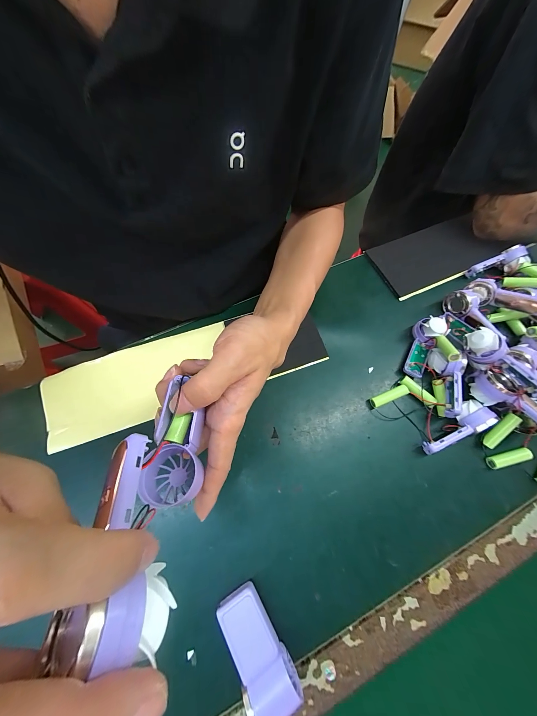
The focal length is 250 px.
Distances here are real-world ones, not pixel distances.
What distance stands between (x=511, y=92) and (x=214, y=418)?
21.27 inches

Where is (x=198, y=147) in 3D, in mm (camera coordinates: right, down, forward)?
(-55, -164, 193)

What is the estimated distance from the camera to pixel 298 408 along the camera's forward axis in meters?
0.326

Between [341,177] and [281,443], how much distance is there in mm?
316

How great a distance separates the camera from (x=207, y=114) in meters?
0.176

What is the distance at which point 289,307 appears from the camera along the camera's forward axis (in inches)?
9.39

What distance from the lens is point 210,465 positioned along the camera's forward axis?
7.41 inches

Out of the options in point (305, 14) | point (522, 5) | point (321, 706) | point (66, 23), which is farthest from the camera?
point (522, 5)

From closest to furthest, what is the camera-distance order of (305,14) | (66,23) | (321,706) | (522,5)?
(66,23) < (305,14) < (321,706) < (522,5)

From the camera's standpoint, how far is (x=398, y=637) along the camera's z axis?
0.251 metres

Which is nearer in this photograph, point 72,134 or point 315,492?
point 72,134

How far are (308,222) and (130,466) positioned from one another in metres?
0.319

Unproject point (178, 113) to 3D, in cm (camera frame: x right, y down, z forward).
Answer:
(-6.2, -16.7, 16.9)

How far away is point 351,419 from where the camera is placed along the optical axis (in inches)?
12.99

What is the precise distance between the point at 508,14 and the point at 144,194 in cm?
51.8

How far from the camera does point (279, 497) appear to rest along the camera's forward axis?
11.51 inches

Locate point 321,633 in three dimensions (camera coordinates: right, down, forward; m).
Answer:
(0.054, 0.279, 0.251)

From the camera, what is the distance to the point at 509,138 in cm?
34.2

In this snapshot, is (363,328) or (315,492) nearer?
(315,492)

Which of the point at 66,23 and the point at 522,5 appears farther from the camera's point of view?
the point at 522,5

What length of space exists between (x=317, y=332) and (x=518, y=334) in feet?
1.024

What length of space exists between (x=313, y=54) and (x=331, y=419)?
33.4cm

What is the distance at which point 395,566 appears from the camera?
0.272 metres
